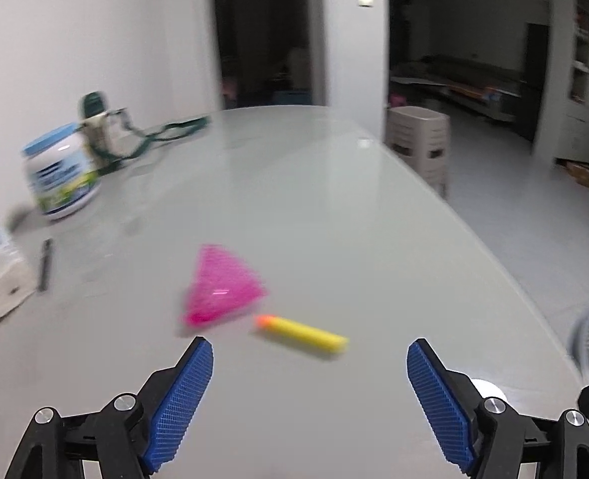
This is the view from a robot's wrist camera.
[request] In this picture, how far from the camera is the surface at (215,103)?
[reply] ~199.1 cm
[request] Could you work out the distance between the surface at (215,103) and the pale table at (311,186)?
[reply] ~186.9 cm
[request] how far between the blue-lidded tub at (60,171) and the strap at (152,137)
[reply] ~29.5 cm
